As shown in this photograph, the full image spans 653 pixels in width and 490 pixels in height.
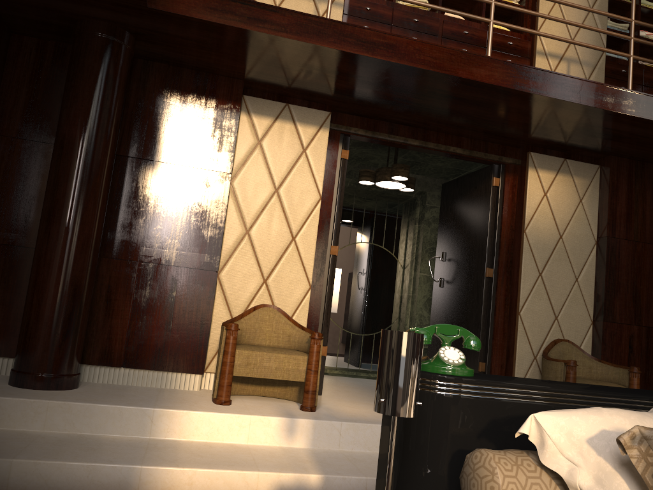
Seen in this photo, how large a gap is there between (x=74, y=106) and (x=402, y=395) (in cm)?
251

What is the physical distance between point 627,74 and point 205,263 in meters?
3.59

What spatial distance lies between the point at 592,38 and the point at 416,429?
4005 millimetres

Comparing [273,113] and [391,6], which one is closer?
[273,113]

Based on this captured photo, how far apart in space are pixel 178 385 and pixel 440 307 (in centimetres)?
227

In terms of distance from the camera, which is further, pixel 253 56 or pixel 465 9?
pixel 465 9

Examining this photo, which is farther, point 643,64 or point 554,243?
point 643,64

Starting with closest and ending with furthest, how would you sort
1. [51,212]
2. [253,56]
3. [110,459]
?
[110,459] → [51,212] → [253,56]

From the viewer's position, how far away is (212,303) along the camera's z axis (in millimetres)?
3373

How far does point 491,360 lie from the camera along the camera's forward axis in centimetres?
402

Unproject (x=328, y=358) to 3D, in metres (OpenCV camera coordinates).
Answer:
(0.02, 1.12, 5.54)

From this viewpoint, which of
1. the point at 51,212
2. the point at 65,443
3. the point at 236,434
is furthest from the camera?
the point at 51,212

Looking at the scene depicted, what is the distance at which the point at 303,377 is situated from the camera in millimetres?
3098

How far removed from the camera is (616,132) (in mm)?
3726

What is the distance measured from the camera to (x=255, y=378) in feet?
11.1

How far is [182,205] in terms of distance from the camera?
3.39 m

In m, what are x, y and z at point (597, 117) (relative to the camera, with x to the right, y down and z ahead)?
(1.69, -0.79, 3.53)

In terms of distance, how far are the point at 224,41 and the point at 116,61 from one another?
23.2 inches

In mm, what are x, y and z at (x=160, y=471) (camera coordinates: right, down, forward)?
(-640, 871, 2179)

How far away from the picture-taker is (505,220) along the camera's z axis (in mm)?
4149

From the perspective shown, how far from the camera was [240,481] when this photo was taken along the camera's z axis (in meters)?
2.25

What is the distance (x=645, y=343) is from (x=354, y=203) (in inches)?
113

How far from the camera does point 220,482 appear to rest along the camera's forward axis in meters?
2.23
